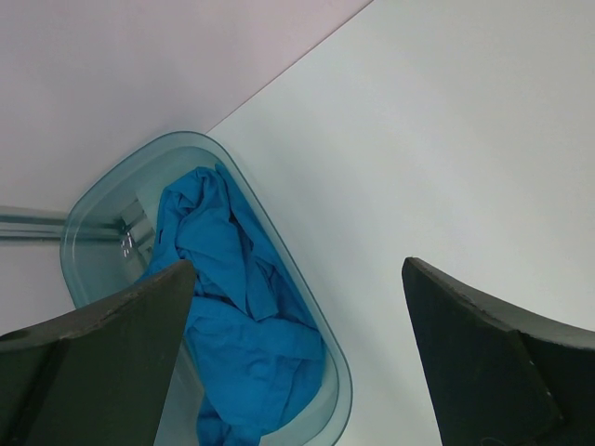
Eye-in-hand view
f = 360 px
The estimated depth of the spot at [306, 192] from the camera is 0.424 m.
Measured in 3D, the distance from the spot at [489, 54] to the spot at [112, 35] is 0.357 m.
In this photo, of the spot at [564, 275] and the spot at [112, 35], the more distant one is the spot at [564, 275].
The camera sees the spot at [83, 425] at a depth of 0.076 m.
